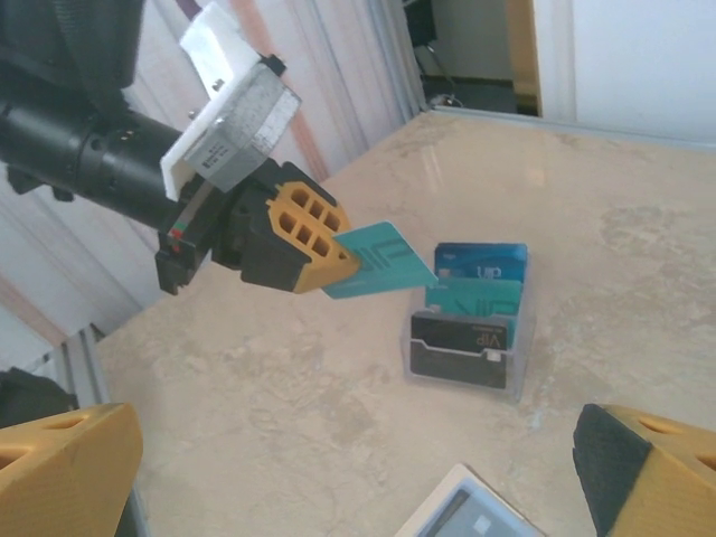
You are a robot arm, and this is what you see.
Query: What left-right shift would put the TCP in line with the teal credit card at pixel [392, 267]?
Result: 0.018 meters to the right
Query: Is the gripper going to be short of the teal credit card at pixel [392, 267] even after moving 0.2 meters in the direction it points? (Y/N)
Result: N
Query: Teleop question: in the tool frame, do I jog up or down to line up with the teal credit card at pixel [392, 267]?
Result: down
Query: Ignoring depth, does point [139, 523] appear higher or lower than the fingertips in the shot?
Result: lower
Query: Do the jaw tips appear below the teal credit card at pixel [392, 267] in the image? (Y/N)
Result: Y
